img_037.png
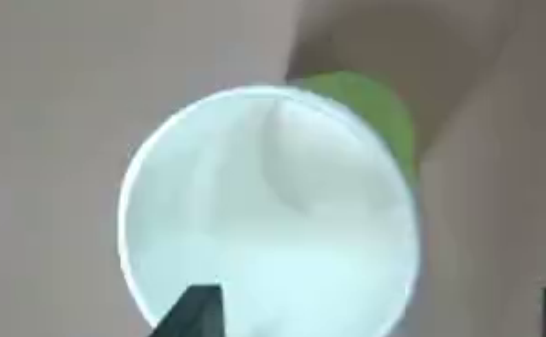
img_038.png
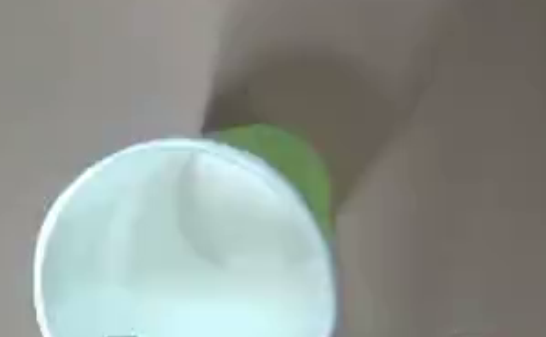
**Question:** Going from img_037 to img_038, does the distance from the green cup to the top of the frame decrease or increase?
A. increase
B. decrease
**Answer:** A

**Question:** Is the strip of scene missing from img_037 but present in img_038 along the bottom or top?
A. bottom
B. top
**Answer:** B

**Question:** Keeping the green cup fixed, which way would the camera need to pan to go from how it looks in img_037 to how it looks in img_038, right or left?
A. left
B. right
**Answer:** B

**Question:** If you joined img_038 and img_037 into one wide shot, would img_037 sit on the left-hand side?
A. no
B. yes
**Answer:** B

